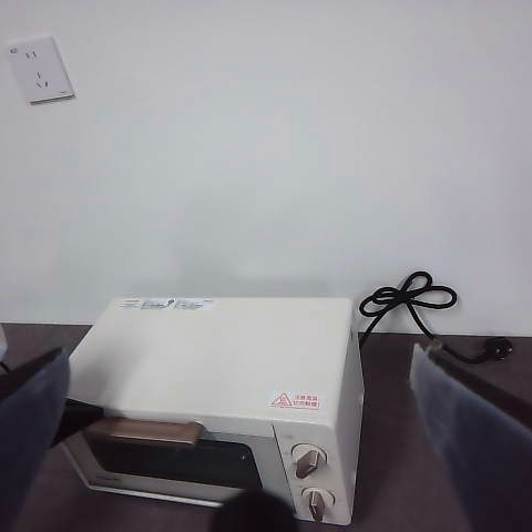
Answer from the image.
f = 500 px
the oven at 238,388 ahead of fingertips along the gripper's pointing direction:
34 cm
